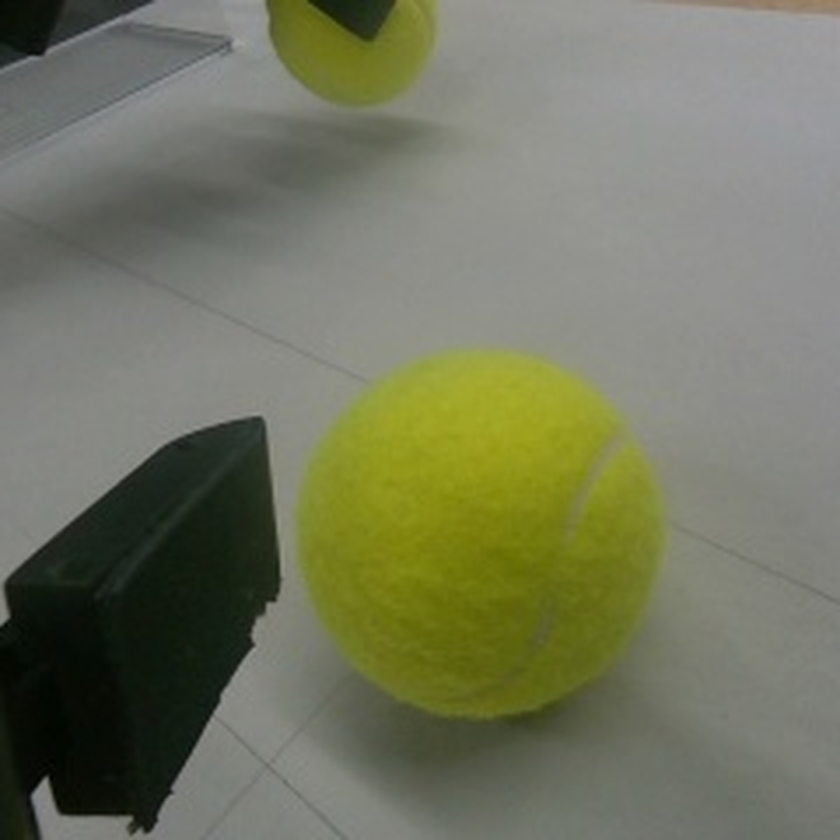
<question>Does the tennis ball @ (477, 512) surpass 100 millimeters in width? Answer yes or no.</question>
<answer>No</answer>
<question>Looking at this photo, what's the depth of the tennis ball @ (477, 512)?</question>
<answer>~120 millimeters</answer>
